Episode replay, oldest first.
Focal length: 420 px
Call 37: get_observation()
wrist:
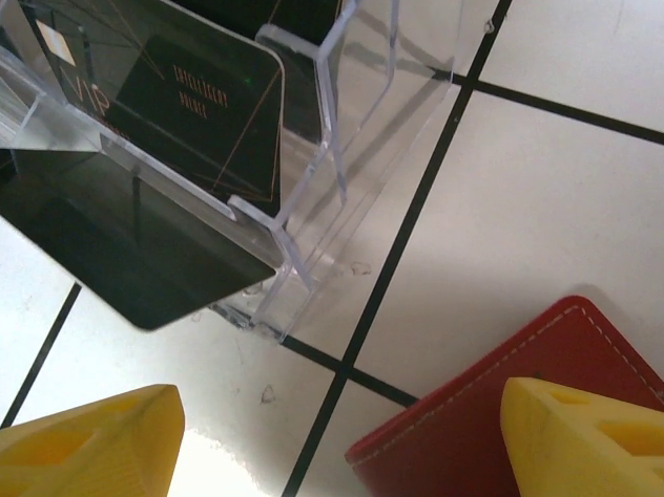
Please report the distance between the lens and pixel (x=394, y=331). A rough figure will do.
approximately 12 cm
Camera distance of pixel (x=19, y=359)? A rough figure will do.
approximately 15 cm
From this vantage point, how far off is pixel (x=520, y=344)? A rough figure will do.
approximately 11 cm
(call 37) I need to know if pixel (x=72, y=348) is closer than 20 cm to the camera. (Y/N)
Y
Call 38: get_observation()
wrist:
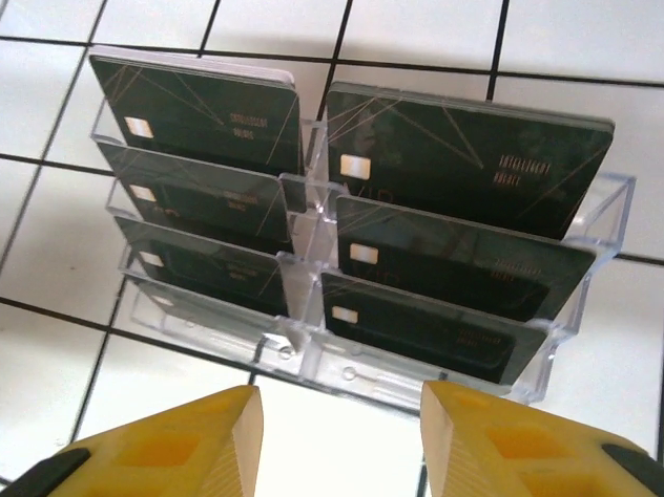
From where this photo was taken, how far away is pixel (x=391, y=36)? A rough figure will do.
approximately 27 cm
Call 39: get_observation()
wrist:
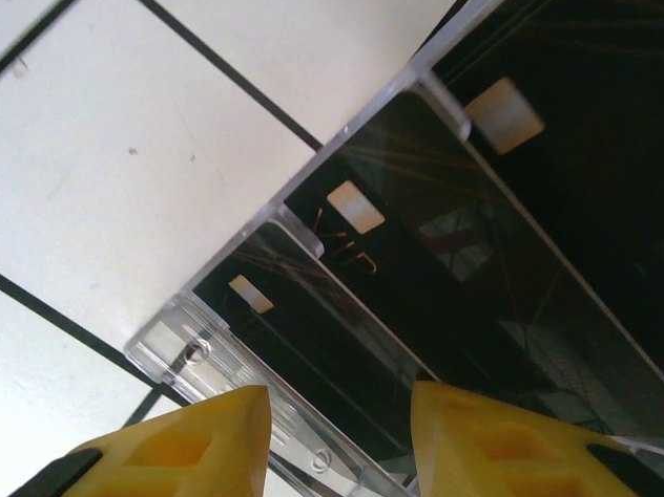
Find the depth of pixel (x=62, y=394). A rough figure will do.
approximately 13 cm
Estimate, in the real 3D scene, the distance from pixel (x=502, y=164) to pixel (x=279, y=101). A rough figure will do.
approximately 10 cm
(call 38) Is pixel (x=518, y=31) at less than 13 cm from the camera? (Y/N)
N
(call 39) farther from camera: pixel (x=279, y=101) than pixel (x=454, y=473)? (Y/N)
Y
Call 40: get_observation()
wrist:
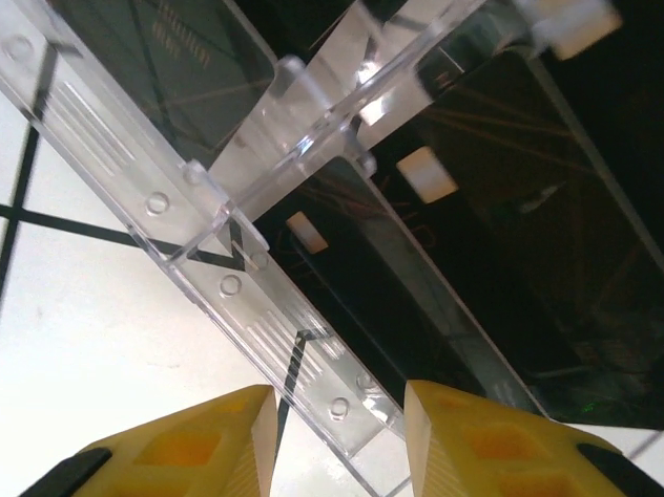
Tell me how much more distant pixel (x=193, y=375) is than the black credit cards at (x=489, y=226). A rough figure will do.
approximately 6 cm
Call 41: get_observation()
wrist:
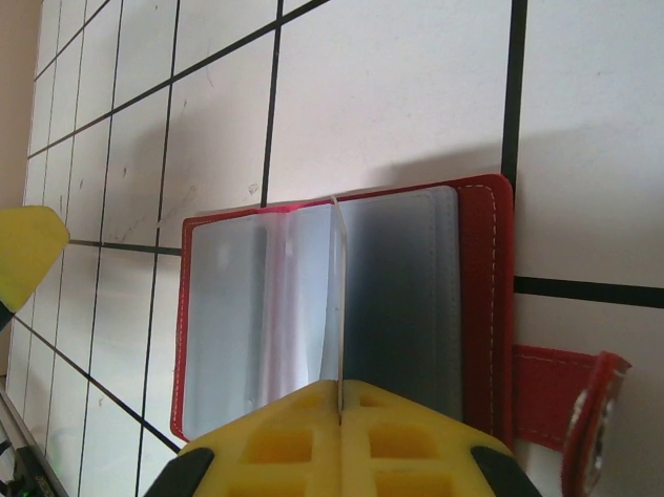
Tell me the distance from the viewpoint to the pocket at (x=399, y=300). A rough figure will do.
approximately 11 cm
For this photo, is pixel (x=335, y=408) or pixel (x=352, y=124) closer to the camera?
pixel (x=335, y=408)
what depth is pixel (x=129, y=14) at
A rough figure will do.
approximately 30 cm
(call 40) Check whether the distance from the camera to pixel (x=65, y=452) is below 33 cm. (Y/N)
Y
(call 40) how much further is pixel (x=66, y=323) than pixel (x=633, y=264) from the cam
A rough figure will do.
approximately 6 cm
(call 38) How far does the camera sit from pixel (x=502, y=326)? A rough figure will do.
approximately 15 cm
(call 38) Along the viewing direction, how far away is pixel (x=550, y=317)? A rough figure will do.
approximately 15 cm
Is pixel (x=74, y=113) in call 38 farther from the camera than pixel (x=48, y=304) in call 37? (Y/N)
Y
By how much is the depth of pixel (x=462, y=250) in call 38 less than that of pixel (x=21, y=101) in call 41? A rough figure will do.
40 cm
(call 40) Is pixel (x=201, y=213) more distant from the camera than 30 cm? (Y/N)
N
